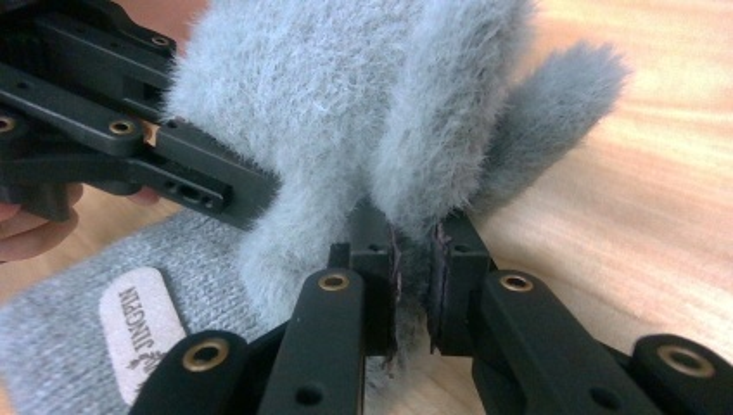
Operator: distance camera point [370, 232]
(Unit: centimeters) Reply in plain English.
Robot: The distance between the lens and point [370, 232] is 8.1 centimeters.
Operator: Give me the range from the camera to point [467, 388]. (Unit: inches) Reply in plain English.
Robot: The range from the camera to point [467, 388] is 4.9 inches.
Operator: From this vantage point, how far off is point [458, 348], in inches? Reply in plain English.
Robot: Looking through the camera, point [458, 348] is about 3.1 inches away.
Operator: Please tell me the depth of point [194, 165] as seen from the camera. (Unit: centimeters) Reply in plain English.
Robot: The distance from the camera to point [194, 165] is 10.5 centimeters.
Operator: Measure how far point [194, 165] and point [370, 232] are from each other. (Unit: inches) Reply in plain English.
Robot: The distance of point [194, 165] from point [370, 232] is about 2.2 inches.
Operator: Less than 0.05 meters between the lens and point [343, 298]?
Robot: no
